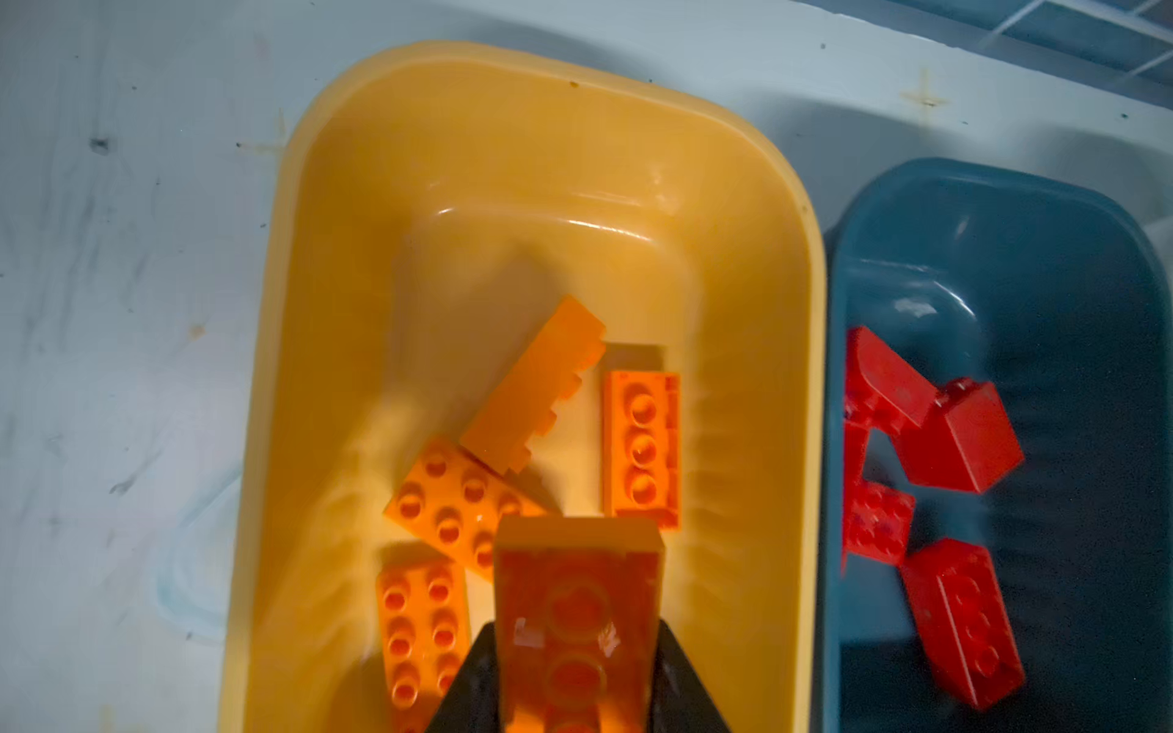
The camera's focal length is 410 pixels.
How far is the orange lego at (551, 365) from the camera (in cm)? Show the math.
Real size ≈ 6.6 cm
Endpoints: (485, 463), (589, 312)
Apparent size = √((589 − 485)² + (463 − 312)²) = 183 px
Depth = focal length × real size ÷ apparent size = 410 × 6.6 ÷ 183 = 14.8 cm
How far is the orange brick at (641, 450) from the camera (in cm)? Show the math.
Real size ≈ 3.5 cm
Endpoints: (602, 450), (679, 450)
Apparent size = 679 − 602 = 77 px
Depth = focal length × real size ÷ apparent size = 410 × 3.5 ÷ 77 = 18.6 cm
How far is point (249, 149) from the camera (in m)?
0.17
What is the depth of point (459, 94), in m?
0.13
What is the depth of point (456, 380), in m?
0.18
